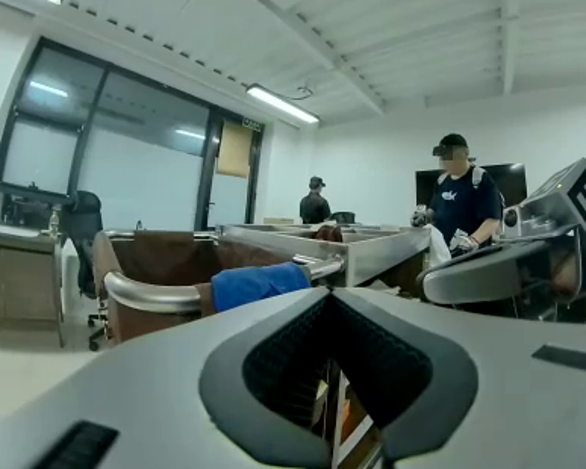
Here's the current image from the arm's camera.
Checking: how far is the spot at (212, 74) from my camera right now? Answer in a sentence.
Seen from the camera, the spot at (212, 74) lies at a depth of 2.76 metres.

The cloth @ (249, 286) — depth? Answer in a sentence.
The distance from the camera to the cloth @ (249, 286) comes out to 0.24 metres.

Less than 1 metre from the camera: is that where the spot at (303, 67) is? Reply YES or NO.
NO

